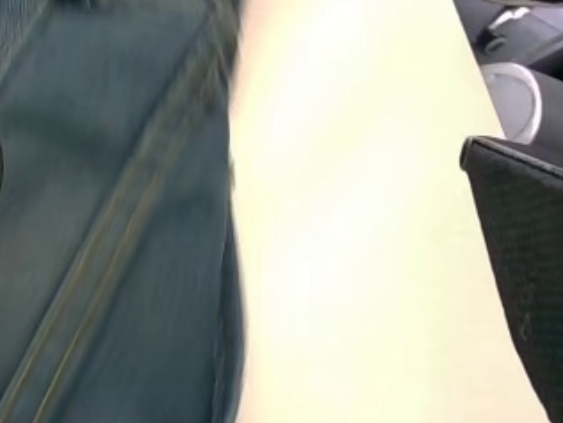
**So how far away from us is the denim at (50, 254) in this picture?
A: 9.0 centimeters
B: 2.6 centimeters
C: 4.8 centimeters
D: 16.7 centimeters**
D

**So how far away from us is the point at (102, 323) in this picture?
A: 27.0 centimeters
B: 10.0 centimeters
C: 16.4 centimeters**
C

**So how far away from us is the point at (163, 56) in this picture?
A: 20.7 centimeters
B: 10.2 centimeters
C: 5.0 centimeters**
A

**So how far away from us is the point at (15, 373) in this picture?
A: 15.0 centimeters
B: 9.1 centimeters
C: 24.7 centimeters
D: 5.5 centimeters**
A

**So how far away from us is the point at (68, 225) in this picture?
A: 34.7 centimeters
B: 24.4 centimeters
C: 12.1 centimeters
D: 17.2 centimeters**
D

